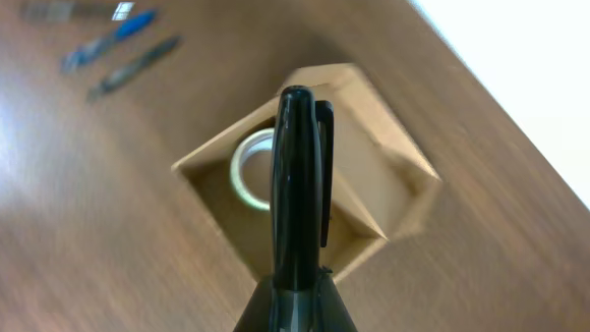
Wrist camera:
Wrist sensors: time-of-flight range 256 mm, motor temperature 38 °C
### Camera distance of the spot at (471,239)?
about 456 mm

### What's farther from the viewpoint: the spot at (585,183) or the spot at (15,308)?
the spot at (585,183)

### the depth at the black pen located at (296,190)?
about 78 mm

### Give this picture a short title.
Black Pen Above an Open Box

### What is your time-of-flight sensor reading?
256 mm

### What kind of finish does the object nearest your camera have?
Smooth and glossy

### Along the viewing direction, how far away is the spot at (154,2)?
about 463 mm

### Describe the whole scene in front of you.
My gripper is holding up a glossy black object with a clip, seen close to the camera. Below it, out of focus, an open tan box with a pale ring-shaped item inside sits on a brown surface. A few slim items, one of them blue, lie at the upper left, and a bright white area fills the upper right corner.

